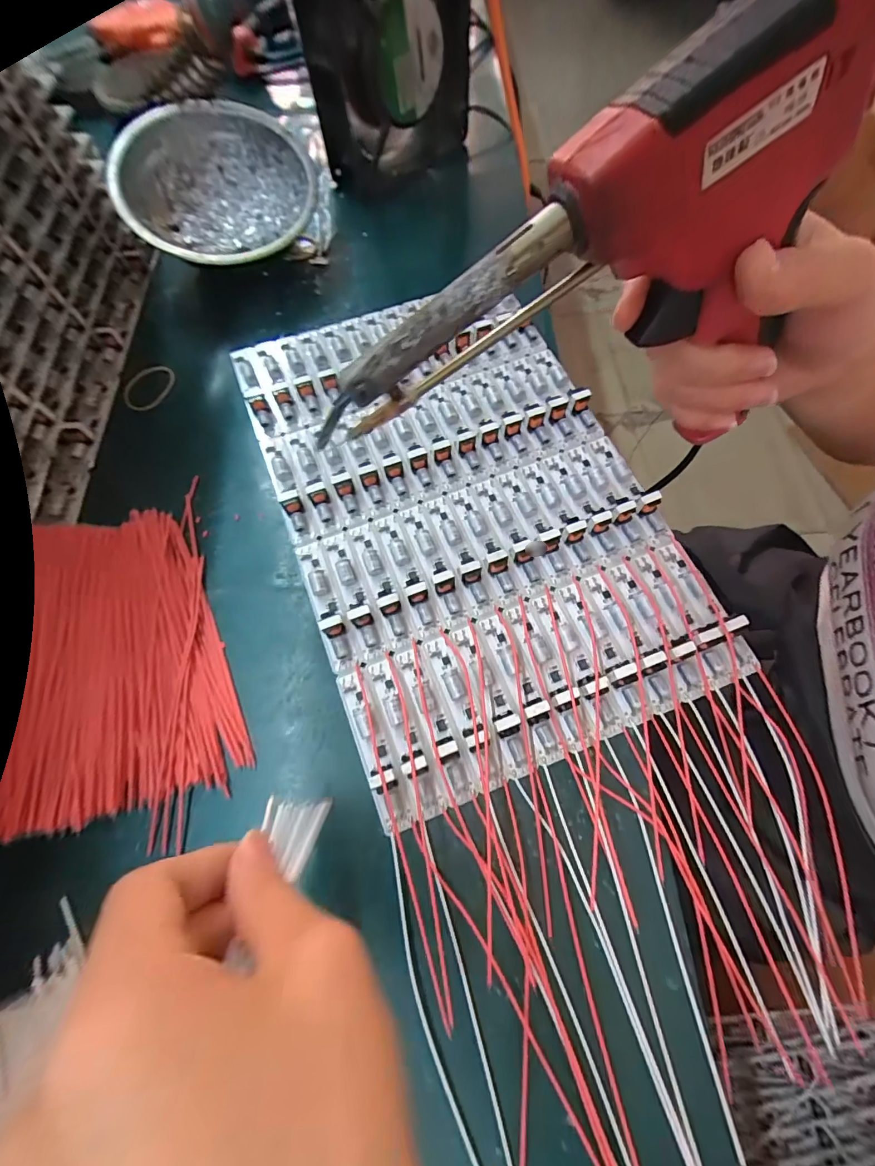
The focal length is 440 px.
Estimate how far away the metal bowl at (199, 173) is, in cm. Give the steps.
Opposite edges: (106, 183), (317, 183)
True span ≈ 15.3 cm
Span in the image = 317 − 106 = 211 px
Depth = focal length × true span / span in the image = 440 × 15.3 / 211 = 31.9 cm
